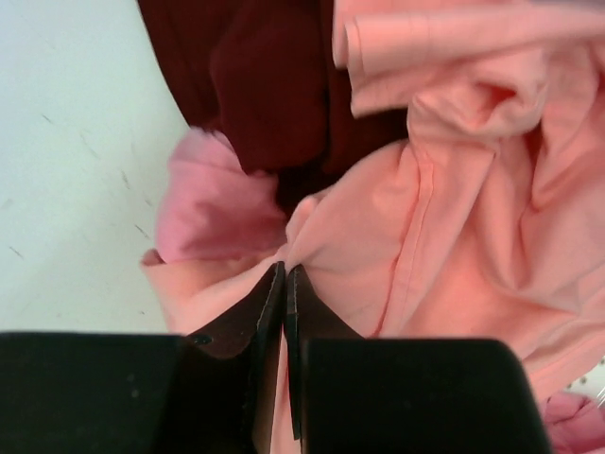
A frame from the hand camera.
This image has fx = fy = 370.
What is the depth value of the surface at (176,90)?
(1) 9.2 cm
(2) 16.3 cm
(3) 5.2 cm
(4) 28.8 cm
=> (4) 28.8 cm
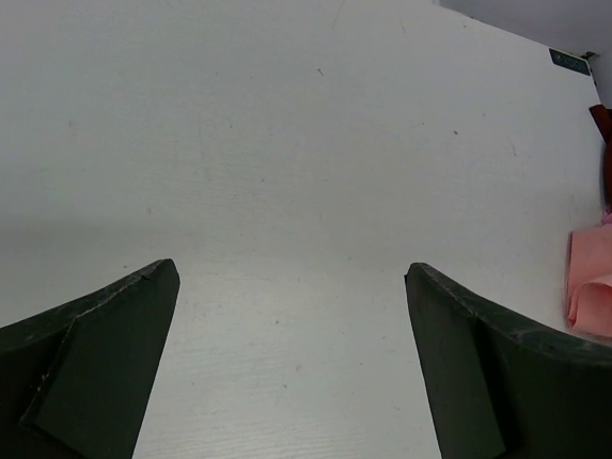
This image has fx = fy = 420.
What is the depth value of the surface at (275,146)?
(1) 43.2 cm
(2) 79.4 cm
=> (1) 43.2 cm
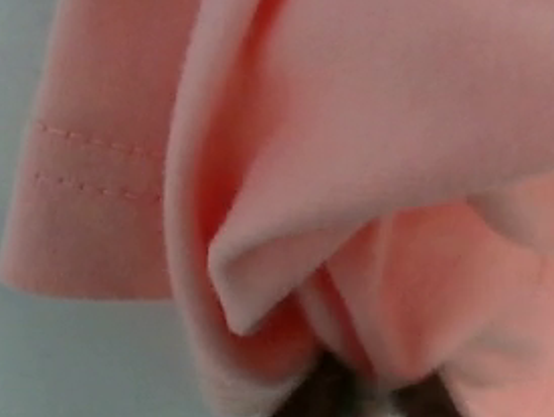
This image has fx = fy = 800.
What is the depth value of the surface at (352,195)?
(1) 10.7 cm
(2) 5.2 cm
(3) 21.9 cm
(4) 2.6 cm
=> (1) 10.7 cm
